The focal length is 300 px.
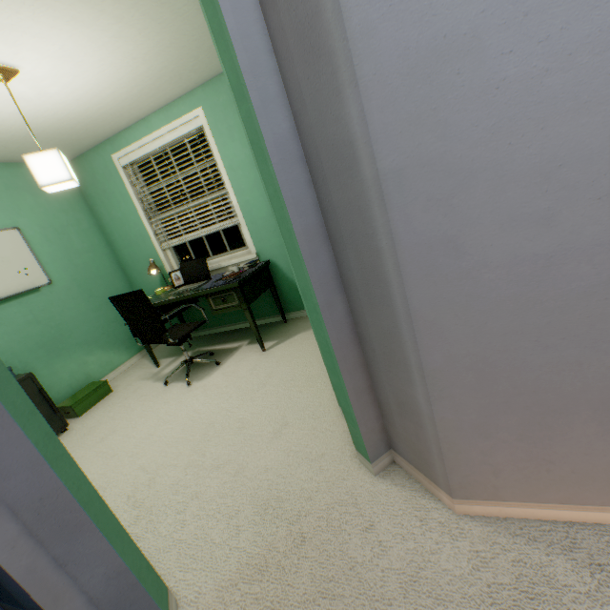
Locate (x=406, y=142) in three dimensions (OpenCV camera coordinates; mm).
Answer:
(239, -382, 717)

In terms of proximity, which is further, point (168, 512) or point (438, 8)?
point (168, 512)

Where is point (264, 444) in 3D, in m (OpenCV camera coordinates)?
(-0.24, 0.83, 1.81)

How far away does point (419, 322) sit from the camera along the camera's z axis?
884mm

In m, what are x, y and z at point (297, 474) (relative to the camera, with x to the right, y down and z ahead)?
(-0.04, 0.85, 1.54)

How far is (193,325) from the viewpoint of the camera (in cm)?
303

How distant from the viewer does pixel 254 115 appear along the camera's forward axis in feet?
3.06

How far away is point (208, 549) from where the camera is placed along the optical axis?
1.32 m

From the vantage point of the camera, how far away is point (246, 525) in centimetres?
137

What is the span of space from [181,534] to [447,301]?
157 cm

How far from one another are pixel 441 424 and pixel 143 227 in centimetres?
388

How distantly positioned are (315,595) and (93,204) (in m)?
4.43

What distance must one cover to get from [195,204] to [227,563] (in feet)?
10.8

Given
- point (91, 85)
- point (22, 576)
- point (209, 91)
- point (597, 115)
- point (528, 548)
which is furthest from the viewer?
point (209, 91)

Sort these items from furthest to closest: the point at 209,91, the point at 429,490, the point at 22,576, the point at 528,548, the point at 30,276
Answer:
the point at 30,276, the point at 209,91, the point at 429,490, the point at 528,548, the point at 22,576

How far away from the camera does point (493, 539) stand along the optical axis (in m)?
1.03

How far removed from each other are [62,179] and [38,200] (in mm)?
1882

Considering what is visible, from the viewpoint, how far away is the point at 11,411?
78cm

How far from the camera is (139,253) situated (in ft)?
12.8

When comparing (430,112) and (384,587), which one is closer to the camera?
(430,112)

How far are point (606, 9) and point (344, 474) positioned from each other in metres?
1.65

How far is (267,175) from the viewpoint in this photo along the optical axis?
1.03 meters

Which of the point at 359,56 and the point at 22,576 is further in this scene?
the point at 22,576
